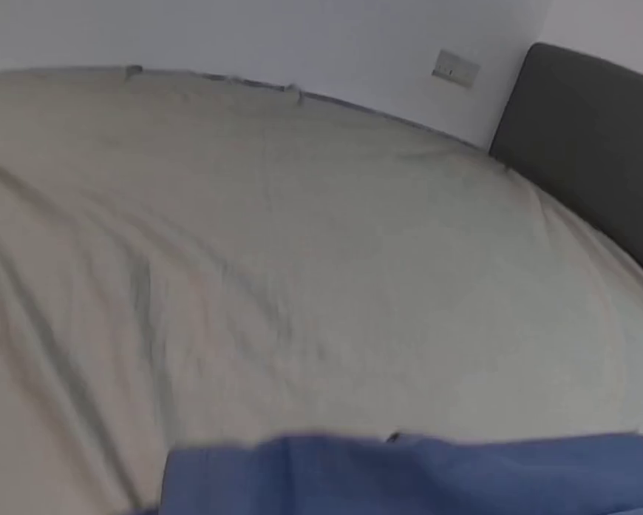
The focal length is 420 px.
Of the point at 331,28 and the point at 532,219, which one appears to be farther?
the point at 331,28

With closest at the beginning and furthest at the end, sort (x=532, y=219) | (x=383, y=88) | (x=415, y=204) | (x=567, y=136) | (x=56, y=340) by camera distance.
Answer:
(x=56, y=340)
(x=415, y=204)
(x=532, y=219)
(x=567, y=136)
(x=383, y=88)

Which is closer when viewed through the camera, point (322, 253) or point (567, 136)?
point (322, 253)

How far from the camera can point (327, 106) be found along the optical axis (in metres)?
1.18

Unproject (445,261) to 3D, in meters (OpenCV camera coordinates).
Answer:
(0.139, 0.000, 0.467)

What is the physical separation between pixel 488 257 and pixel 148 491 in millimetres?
489

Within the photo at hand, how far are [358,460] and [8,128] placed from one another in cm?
68.3

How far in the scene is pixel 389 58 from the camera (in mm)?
1360

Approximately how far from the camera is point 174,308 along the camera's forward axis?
0.27 meters

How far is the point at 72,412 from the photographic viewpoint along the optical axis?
6.98 inches

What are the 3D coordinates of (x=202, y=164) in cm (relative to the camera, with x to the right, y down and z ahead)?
(-14.5, -12.2, 51.6)

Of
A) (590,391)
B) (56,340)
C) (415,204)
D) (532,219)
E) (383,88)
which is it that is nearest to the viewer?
(56,340)

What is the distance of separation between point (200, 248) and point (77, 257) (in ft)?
0.33

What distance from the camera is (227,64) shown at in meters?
1.25

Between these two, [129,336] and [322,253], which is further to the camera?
[322,253]

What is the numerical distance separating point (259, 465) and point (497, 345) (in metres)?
0.25

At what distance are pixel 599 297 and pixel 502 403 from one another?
0.43 metres

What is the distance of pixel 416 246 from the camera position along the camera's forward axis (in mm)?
475

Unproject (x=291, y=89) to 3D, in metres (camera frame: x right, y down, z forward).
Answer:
(-0.083, -0.541, 1.300)

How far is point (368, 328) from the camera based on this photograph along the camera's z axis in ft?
1.02

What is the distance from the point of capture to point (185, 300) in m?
0.28

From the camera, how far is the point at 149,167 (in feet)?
1.55

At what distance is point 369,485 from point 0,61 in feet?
4.97
